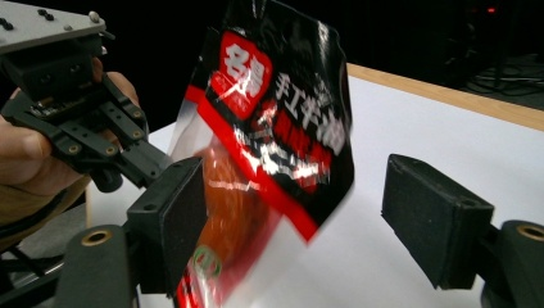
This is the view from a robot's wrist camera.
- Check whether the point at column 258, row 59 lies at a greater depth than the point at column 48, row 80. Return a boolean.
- False
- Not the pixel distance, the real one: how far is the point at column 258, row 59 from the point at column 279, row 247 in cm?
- About 21.0 centimeters, straight-line.
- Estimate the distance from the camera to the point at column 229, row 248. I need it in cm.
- Approximately 12.9 centimeters.
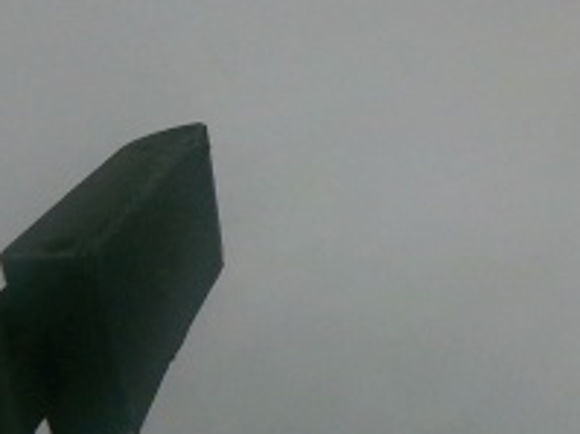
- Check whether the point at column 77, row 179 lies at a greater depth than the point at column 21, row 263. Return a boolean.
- True
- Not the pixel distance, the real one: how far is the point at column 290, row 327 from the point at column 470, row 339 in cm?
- About 5.7 centimeters, straight-line.
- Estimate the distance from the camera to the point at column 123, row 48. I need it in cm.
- Approximately 28.9 centimeters.
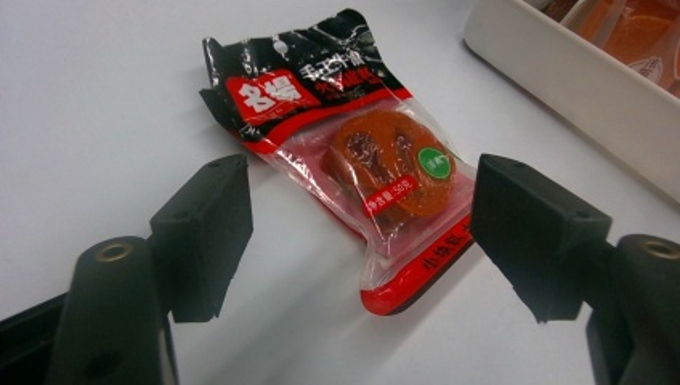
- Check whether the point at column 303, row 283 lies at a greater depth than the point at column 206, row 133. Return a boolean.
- False
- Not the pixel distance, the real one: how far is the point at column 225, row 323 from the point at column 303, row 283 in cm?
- About 3.2 centimeters, straight-line.
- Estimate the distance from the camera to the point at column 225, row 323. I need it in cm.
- Approximately 12.3 centimeters.
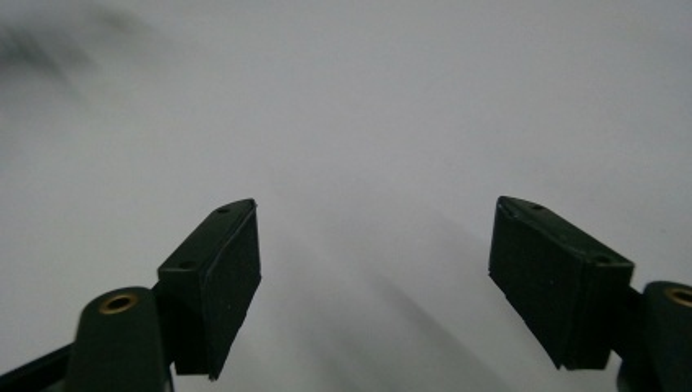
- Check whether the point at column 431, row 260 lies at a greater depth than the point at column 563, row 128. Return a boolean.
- False
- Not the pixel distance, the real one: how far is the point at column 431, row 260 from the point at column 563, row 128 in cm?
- About 11.3 centimeters, straight-line.
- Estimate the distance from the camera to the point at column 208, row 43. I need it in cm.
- Approximately 25.8 centimeters.
